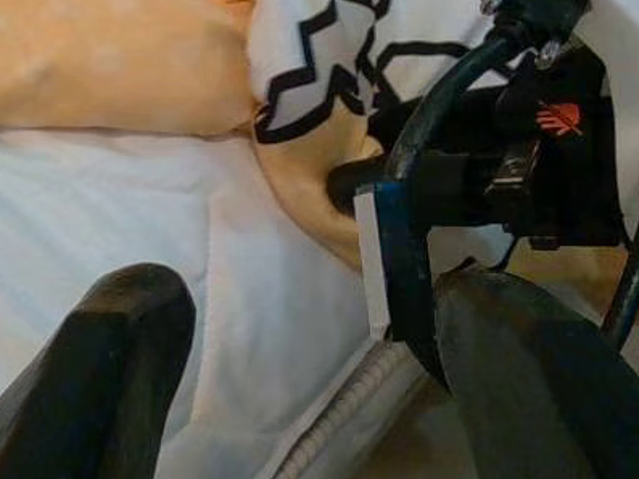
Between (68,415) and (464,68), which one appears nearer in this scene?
(68,415)

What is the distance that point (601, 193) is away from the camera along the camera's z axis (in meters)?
0.20

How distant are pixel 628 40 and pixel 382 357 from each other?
7.54 inches

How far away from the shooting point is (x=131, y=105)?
0.24m

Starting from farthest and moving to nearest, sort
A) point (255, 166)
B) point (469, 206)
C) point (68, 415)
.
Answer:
1. point (255, 166)
2. point (469, 206)
3. point (68, 415)

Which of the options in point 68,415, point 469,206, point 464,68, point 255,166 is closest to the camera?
point 68,415

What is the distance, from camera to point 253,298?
0.24 metres

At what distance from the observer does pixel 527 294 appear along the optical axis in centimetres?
8.8

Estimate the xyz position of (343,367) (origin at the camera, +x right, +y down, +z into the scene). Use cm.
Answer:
(1.0, 5.4, 28.0)

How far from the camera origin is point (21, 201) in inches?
8.31

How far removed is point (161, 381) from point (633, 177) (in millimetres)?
140

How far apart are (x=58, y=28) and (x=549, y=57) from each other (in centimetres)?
17.1

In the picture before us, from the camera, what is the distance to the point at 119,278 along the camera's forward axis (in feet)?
0.31

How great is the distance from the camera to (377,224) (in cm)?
14.8

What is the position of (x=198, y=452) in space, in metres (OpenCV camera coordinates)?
(-0.042, 0.074, 0.223)

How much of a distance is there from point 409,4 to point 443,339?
0.24 meters

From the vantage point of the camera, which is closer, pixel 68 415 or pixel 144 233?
pixel 68 415

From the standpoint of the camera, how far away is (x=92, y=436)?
6.2 centimetres

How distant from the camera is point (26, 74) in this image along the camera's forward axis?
0.745 feet

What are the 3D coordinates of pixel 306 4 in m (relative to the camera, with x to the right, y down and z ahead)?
(-0.005, -0.087, 0.242)

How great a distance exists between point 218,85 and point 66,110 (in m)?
0.06

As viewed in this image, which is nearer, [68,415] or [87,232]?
[68,415]

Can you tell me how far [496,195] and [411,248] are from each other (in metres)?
0.06
